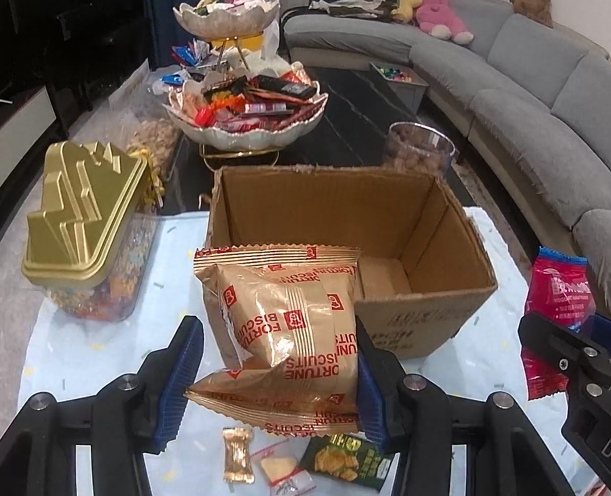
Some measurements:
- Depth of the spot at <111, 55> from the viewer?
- Maybe 1.35 m.
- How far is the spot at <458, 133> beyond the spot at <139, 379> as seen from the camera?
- It's 1.31 m farther away.
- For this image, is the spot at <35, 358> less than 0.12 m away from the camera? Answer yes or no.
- no
